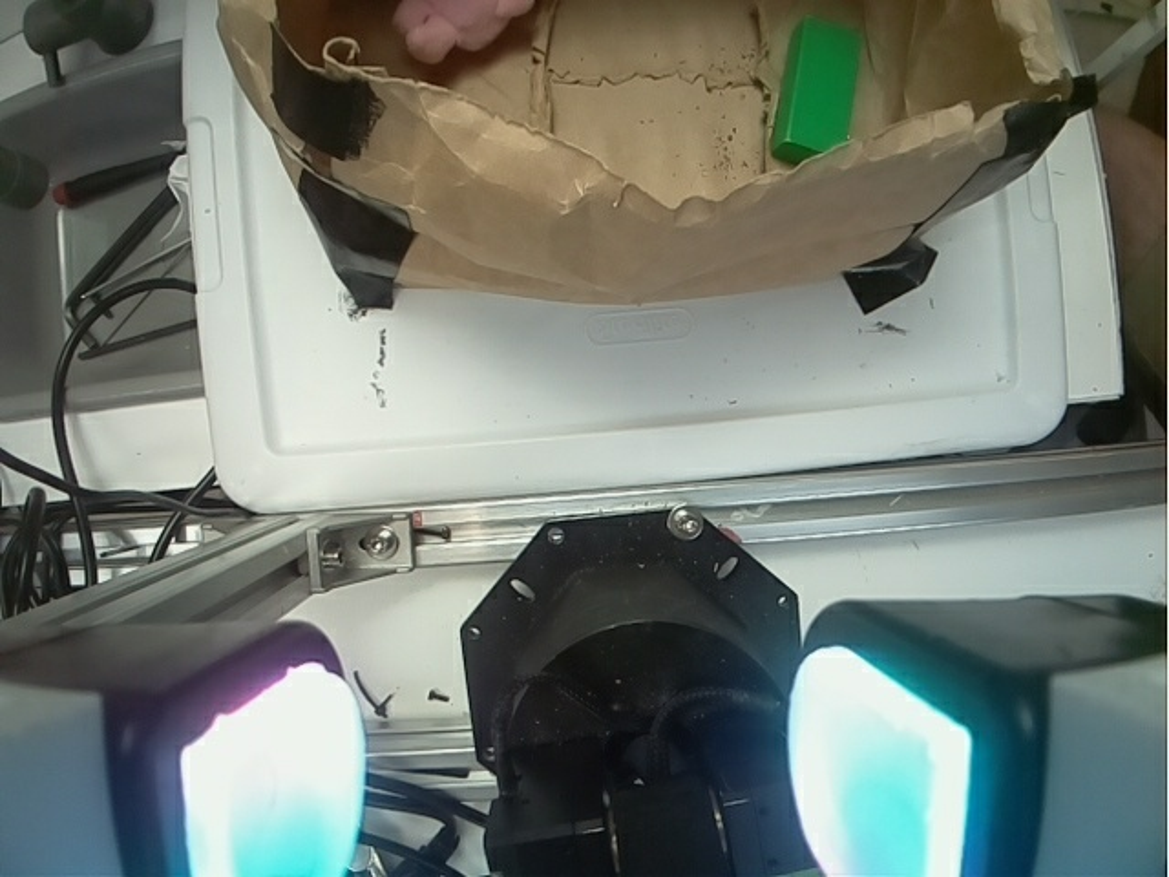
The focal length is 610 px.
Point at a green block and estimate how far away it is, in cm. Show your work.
Location: (813, 114)
Edges: (782, 87), (854, 99)
Span in the image = sqrt((854 - 782)^2 + (99 - 87)^2) = 73 px
Real span ≈ 3.3 cm
Depth = focal length * real span / span in the image = 610 * 3.3 / 73 = 27.6 cm
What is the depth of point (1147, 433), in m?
0.274
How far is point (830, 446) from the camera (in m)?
0.277
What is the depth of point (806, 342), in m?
0.281
